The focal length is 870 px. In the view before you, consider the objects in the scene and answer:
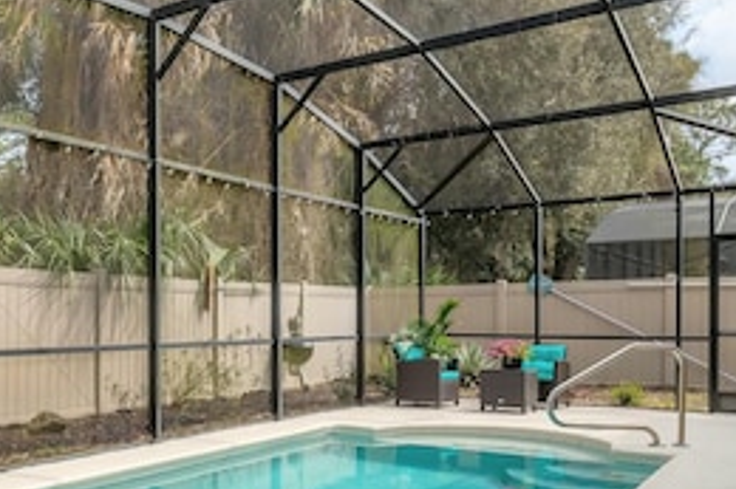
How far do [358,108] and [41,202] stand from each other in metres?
5.08

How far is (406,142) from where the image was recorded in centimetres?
1148

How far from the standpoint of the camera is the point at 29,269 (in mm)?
7206

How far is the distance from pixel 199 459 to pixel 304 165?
4.40 meters

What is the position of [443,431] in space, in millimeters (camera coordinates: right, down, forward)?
(738, 1988, 9487)

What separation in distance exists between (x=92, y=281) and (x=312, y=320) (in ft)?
12.6

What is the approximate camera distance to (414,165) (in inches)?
494

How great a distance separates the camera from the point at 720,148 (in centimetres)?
1792

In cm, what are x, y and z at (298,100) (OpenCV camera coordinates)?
(-85, -164, 1025)

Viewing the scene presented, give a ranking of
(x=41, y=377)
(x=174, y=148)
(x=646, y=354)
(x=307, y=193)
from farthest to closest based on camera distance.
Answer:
1. (x=646, y=354)
2. (x=307, y=193)
3. (x=174, y=148)
4. (x=41, y=377)

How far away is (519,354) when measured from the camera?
11626 mm

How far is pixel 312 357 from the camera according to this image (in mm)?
11238

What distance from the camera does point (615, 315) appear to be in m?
13.0

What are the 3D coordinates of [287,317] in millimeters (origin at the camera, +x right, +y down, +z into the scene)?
(-1006, 902, 10640)

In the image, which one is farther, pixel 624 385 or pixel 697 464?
pixel 624 385

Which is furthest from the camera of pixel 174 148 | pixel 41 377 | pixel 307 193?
pixel 307 193

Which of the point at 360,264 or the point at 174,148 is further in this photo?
the point at 360,264

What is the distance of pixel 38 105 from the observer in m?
7.28

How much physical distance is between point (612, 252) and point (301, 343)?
18.1ft

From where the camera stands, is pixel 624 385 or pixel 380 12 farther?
pixel 624 385

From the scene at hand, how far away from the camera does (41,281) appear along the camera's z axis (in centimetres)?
731

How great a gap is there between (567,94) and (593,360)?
3.62 meters

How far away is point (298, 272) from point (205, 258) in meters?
1.85
